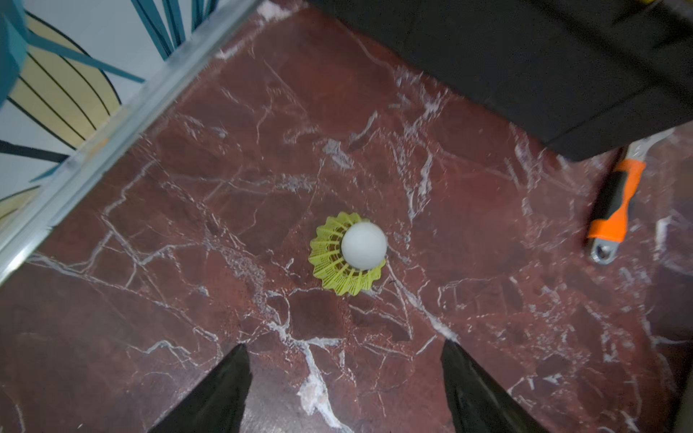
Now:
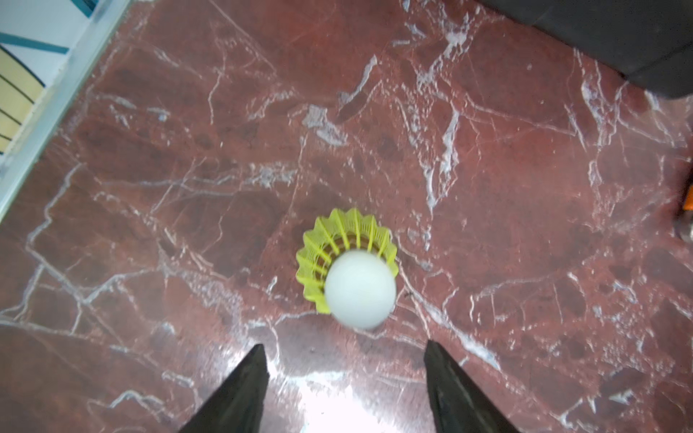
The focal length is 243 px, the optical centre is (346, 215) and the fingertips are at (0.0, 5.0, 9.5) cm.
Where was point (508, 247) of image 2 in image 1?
[466, 253]
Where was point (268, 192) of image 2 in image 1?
[293, 195]
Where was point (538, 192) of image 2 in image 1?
[487, 216]
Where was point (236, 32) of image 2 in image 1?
[282, 85]
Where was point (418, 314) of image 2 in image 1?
[399, 297]
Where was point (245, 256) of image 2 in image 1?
[271, 241]
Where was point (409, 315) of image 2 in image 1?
[392, 298]
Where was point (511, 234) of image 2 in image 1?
[468, 243]
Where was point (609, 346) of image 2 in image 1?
[541, 336]
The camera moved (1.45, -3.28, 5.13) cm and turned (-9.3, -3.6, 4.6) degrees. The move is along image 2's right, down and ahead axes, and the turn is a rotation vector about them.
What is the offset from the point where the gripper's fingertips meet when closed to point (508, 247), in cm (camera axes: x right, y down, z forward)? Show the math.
Same point in image 1: (466, 253)
Lens distortion: small
With the camera's turn undone = (466, 253) rotated by (9.3, 3.6, -4.6) degrees = (486, 203)
Parallax in y = 203 − 247 = -44 px
Pixels from centre = 203 − 215 = -12 px
Depth = (focal length × move down − pixels from centre × move ahead) / parallax = (243 × (-3.28) − (-12) × 5.13) / (-44) = (-797.04 − (-61.56)) / (-44) = -735.48 / (-44) = 16.7 cm
Right of the camera ≈ 11.2 cm
Down from the camera ≈ 2.0 cm
Offset = (right, down, depth) − fingertips = (11.2, 2.0, 16.7) − (0.0, 5.0, 9.5) = (11.2, -3.0, 7.2) cm
Between the fingers? no
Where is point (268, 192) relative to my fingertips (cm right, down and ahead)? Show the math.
Same point in image 1: (293, 195)
Lens distortion: small
With the camera's turn undone = (293, 195) rotated by (9.3, 3.6, -4.6) degrees = (305, 159)
Parallax in x = 305 − 268 = 37 px
Pixels from centre = 305 − 346 = -41 px
Depth = (focal length × move right − pixels from centre × move ahead) / parallax = (243 × 1.45 − (-41) × 5.13) / 37 = (352.35 − (-210.33)) / 37 = 562.68 / 37 = 15.2 cm
Right of the camera = (x − centre x) × depth / focal length = (268 − 346) × 15.2 / 243 = -4.9 cm
Down from the camera = (y − centre y) × depth / focal length = (192 − 215) × 15.2 / 243 = -1.4 cm
Offset = (right, down, depth) − fingertips = (-4.9, -1.4, 15.2) − (0.0, 5.0, 9.5) = (-4.9, -6.4, 5.7) cm
Between the fingers? no
